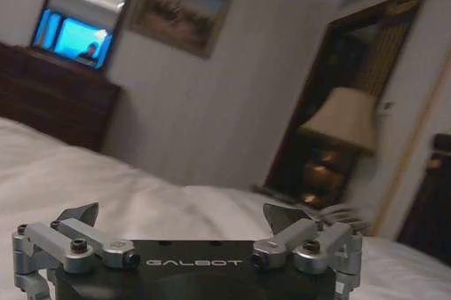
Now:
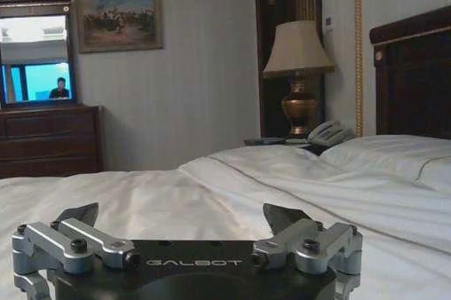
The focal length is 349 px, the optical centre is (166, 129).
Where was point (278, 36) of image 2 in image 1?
[332, 98]
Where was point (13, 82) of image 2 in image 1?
[48, 28]
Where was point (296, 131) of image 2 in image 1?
[308, 200]
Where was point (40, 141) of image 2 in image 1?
[51, 95]
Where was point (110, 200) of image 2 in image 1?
[111, 197]
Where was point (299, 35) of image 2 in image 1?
[355, 107]
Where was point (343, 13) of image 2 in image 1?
[407, 104]
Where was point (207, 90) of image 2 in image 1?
[231, 118]
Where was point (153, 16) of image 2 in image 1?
[212, 25]
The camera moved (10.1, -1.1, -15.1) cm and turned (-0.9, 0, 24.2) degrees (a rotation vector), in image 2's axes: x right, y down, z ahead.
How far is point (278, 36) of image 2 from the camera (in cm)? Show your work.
Match in image 1: (332, 98)
Lens distortion: small
Corrected for the turn = (332, 98) rotated by (0.9, 0, -24.2) degrees = (304, 27)
Shift in x = 304 − 278 = 26 px
Pixels from centre = 304 − 166 = 138 px
Depth = (focal length × move right − pixels from centre × move ahead) ÷ shift = (349 × 10.1 − 138 × (-15.1)) ÷ 26 = (3524.9 − (-2083.8)) ÷ 26 = 5608.7 ÷ 26 = 215.7 cm
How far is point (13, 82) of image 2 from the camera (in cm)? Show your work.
Match in image 1: (48, 28)
Lens distortion: small
Corrected for the turn = (48, 28) rotated by (0.9, 0, -24.2) degrees = (15, 80)
Shift in x = 15 − 13 = 2 px, too small to triangulate
Depth ≈ 319.1 cm
